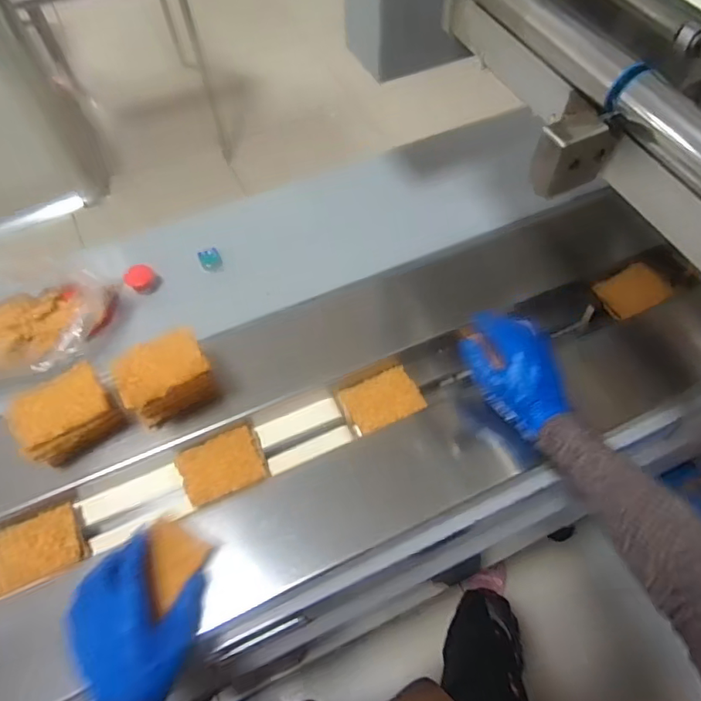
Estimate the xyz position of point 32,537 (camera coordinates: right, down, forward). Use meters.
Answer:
(-0.339, 0.200, 0.559)

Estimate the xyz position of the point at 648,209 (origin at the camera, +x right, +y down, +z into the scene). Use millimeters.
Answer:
(236, -111, 415)

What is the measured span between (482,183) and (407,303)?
0.266m

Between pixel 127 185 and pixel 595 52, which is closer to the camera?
pixel 595 52

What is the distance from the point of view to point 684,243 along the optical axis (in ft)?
1.298

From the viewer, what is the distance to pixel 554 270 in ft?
2.829

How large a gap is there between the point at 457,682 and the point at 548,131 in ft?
2.200

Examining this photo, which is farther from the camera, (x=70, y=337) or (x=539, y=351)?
(x=70, y=337)

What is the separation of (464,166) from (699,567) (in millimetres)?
682

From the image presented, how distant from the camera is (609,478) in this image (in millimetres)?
468

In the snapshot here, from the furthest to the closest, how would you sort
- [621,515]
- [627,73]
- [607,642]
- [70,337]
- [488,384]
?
[607,642] > [70,337] > [488,384] > [621,515] > [627,73]

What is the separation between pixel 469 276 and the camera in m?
0.968

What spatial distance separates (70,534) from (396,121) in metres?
1.818

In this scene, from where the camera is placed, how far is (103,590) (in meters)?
0.467

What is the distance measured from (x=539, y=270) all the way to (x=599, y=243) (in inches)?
3.89

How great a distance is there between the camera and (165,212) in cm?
210.6

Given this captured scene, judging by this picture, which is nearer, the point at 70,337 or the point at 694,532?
the point at 694,532

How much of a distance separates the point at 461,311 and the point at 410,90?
1257 mm

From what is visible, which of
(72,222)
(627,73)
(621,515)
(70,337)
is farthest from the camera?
(72,222)

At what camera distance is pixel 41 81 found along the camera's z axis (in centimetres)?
174.4

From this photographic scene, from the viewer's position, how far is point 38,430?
0.541 m

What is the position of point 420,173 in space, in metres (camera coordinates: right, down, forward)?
(0.121, -0.302, 0.919)

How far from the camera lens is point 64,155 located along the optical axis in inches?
75.11
